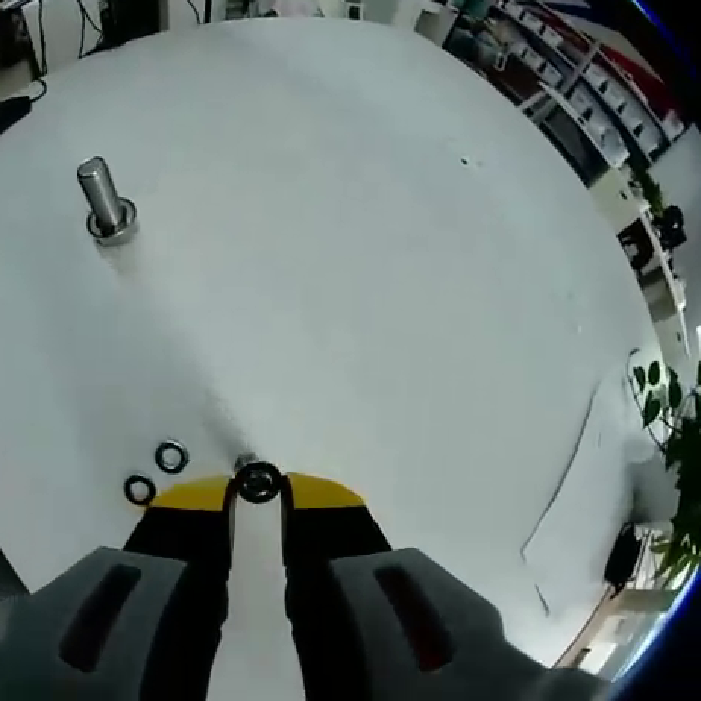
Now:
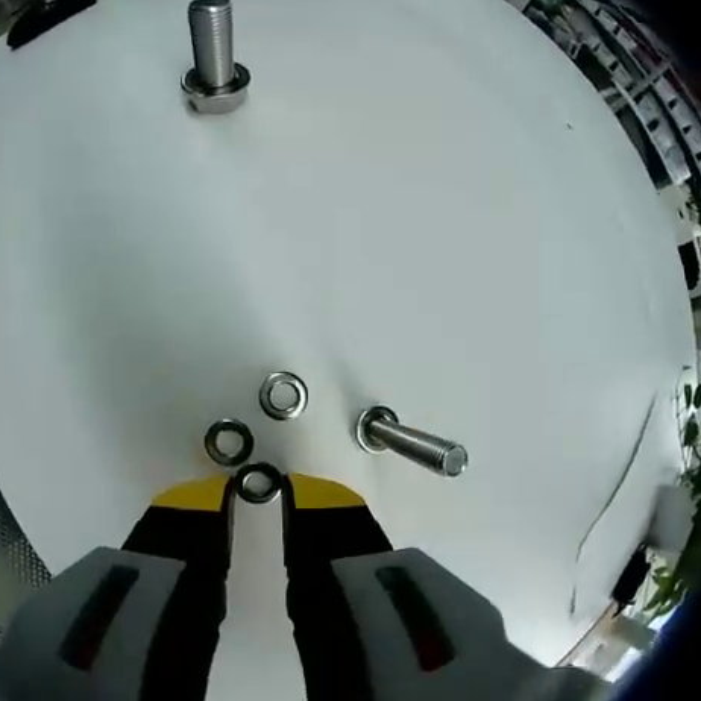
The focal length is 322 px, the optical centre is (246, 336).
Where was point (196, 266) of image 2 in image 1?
[107, 372]
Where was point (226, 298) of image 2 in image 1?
[128, 393]
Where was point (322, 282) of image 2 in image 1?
[192, 376]
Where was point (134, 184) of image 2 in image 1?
[63, 311]
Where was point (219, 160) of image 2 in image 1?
[118, 288]
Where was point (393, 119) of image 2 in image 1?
[257, 221]
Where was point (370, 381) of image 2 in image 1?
[234, 442]
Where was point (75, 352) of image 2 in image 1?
[36, 434]
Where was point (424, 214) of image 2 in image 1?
[276, 306]
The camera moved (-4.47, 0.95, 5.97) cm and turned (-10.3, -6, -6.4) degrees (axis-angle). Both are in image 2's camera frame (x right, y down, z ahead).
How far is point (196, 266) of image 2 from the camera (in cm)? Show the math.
Match in image 1: (107, 372)
Lens distortion: too large to triangulate
Depth by eye ≈ 13.2 cm
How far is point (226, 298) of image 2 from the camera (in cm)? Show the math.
Match in image 1: (128, 393)
Lens distortion: too large to triangulate
Depth by eye ≈ 13.0 cm
